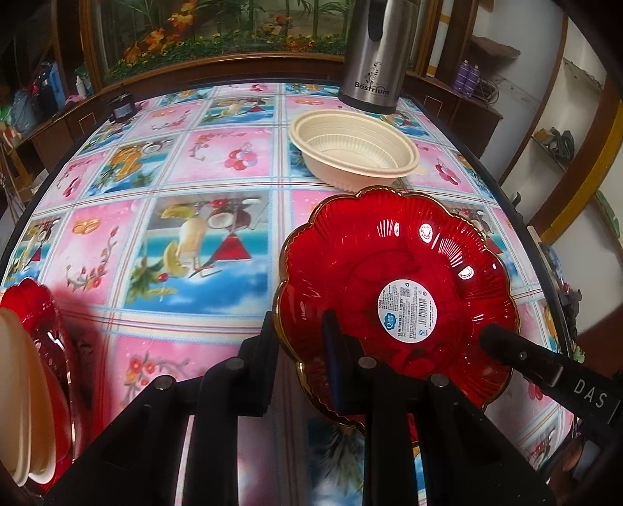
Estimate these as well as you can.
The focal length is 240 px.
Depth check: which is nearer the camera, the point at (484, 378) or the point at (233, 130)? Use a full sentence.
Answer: Looking at the point at (484, 378) and the point at (233, 130), what sits nearer the lens is the point at (484, 378).
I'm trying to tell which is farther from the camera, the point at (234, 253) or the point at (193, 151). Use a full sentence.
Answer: Between the point at (234, 253) and the point at (193, 151), the more distant from the lens is the point at (193, 151).
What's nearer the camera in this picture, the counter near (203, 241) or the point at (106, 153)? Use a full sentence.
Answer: In the depth comparison of the counter near (203, 241) and the point at (106, 153), the closer one is the counter near (203, 241).
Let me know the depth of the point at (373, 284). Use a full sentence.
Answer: Looking through the camera, the point at (373, 284) is about 15 centimeters away.
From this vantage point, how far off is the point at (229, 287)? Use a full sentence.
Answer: From the viewpoint of this photo, the point at (229, 287) is 17 centimeters away.
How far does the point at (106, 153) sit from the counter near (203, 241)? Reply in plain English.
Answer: Straight-line distance, the counter near (203, 241) to the point at (106, 153): 31 centimeters.
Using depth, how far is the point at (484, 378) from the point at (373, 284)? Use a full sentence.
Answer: The point at (484, 378) and the point at (373, 284) sit about 10 centimeters from each other.
